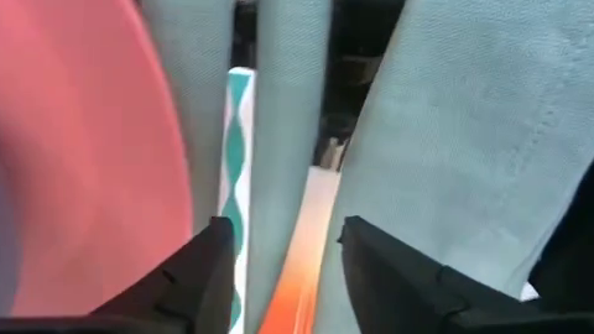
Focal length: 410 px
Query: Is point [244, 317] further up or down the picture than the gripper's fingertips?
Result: Down.
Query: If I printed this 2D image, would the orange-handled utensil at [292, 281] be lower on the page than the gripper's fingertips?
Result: Yes.
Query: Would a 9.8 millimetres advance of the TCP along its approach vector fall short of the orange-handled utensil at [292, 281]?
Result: Yes.
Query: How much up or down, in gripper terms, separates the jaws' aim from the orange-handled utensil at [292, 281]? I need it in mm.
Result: 29 millimetres down.
